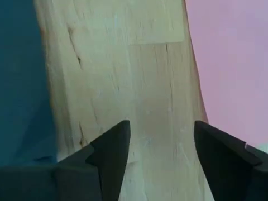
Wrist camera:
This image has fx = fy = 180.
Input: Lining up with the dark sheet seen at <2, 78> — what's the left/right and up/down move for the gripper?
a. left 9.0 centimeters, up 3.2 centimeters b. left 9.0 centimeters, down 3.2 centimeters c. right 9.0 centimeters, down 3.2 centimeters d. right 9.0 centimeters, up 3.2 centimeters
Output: a. left 9.0 centimeters, up 3.2 centimeters
